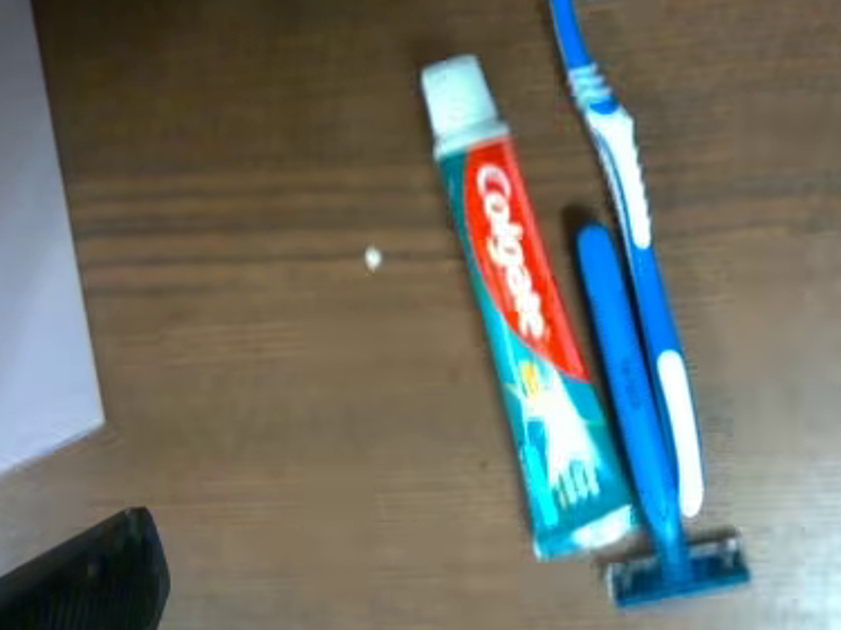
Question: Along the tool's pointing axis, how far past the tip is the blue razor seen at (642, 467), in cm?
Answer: Around 9.5 cm to go.

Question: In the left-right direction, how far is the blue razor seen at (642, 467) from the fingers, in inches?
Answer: Something like 1.4 in right.

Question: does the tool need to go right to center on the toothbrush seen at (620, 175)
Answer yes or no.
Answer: Yes

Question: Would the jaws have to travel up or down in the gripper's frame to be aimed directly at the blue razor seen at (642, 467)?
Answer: Shift down.

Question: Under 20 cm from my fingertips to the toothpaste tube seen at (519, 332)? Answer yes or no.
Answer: Yes

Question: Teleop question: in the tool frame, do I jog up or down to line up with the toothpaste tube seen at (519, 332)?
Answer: The gripper should go down.

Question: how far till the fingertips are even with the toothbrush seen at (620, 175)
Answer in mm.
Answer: Around 122 mm forward.

